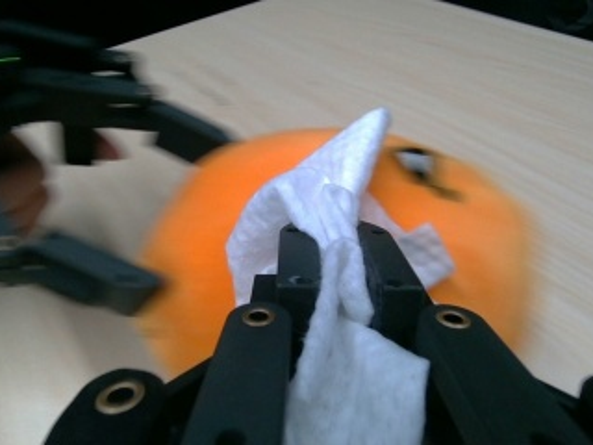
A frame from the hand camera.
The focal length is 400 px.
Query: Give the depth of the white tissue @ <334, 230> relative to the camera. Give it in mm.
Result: About 96 mm
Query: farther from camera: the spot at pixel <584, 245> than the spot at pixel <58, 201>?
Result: No
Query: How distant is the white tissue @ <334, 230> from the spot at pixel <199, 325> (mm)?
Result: About 44 mm
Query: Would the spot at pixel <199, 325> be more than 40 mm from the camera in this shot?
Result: Yes
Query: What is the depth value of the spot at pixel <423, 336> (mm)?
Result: About 69 mm
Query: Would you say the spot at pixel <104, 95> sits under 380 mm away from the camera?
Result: Yes
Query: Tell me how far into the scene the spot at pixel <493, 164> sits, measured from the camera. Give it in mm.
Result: About 275 mm
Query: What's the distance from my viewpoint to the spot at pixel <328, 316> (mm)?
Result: About 77 mm
